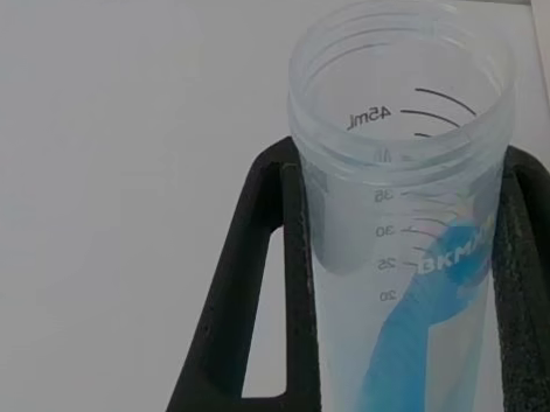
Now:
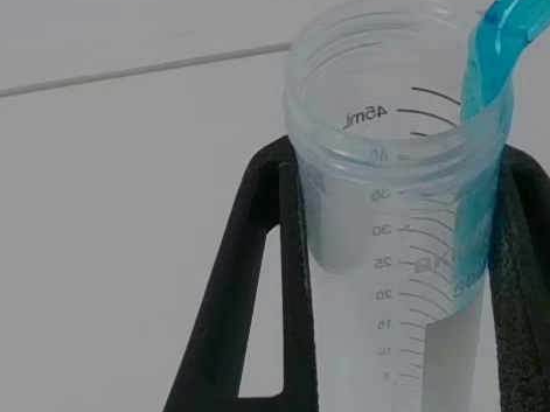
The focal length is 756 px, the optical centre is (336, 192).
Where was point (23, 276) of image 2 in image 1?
out of view
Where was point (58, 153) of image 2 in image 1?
out of view
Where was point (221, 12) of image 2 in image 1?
out of view
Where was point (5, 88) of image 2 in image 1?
out of view
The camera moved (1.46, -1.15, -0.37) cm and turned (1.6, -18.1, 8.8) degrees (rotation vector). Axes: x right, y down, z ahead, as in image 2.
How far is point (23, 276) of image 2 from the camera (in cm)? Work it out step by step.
In image 1: out of view, so can't triangulate
Depth: about 38.6 cm
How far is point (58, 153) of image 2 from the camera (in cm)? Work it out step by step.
In image 1: out of view, so can't triangulate
Depth: about 41.0 cm
